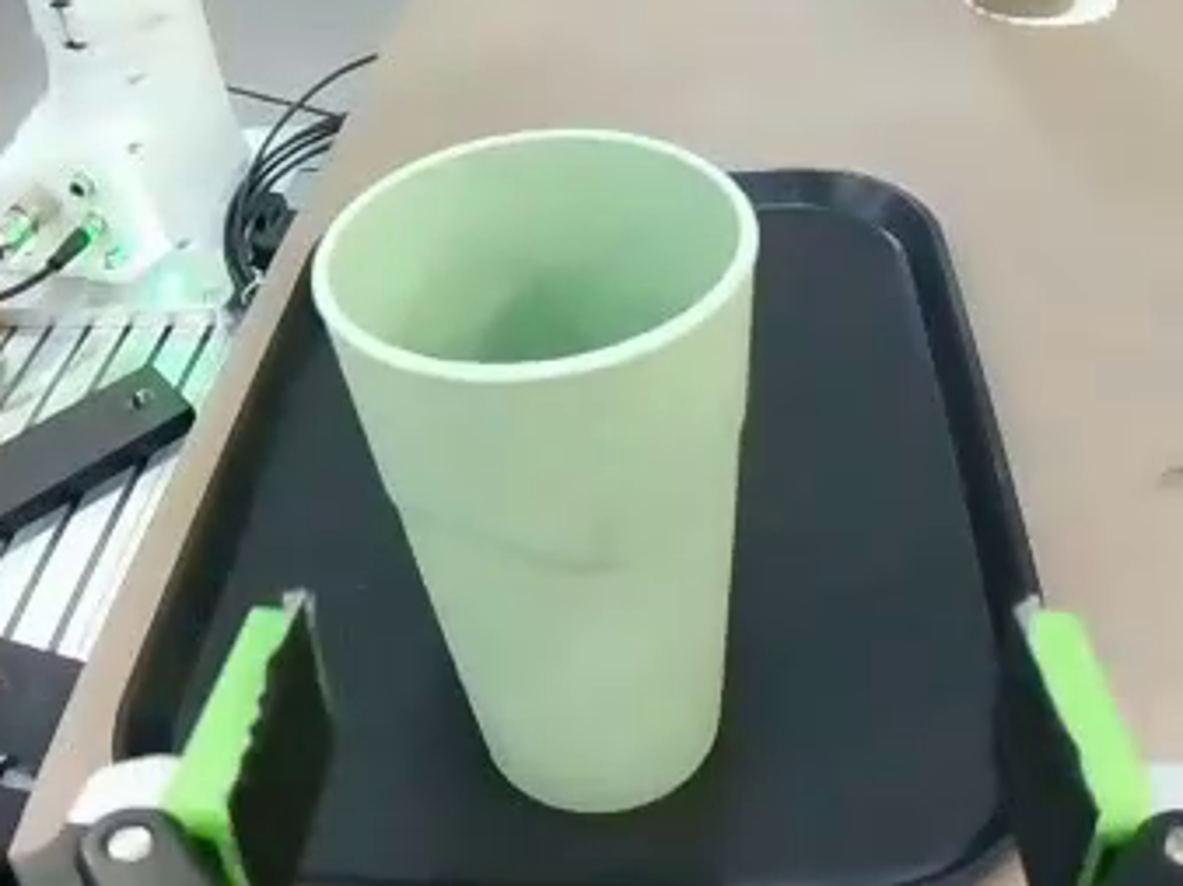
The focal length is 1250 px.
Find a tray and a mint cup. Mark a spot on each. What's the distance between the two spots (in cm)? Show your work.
Tray: pixel (845, 789), depth ~ 30.6 cm
Mint cup: pixel (533, 299), depth ~ 29.3 cm
Gap in the image plane ~ 15.2 cm
Depth gap = 30.6 - 29.3 = 1.3 cm
Distance = sqrt(gap in the image plane**2 + depth gap**2) = sqrt(15.2**2 + 1.3**2) = 15.3 cm
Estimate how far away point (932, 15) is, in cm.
70.7
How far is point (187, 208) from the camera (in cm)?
78.7
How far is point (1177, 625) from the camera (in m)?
0.340
